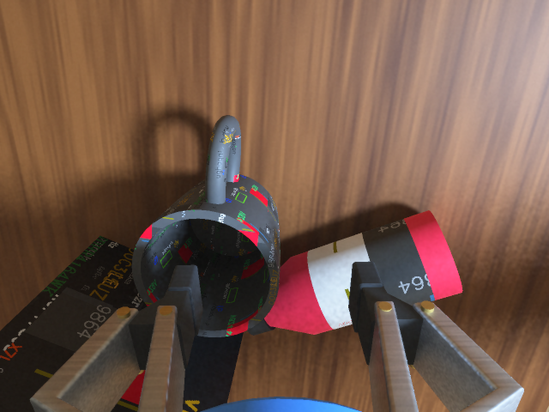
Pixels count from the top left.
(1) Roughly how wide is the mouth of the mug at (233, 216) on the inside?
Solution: 2.5 inches.
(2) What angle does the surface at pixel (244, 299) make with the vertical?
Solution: 4°.
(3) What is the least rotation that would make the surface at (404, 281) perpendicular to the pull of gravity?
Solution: 11°.
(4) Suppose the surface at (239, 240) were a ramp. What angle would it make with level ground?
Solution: 0°.
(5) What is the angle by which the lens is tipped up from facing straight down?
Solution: 24°.
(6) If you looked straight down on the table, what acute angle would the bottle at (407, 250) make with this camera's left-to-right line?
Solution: 24°.
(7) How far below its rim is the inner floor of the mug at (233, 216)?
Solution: 2.6 inches.
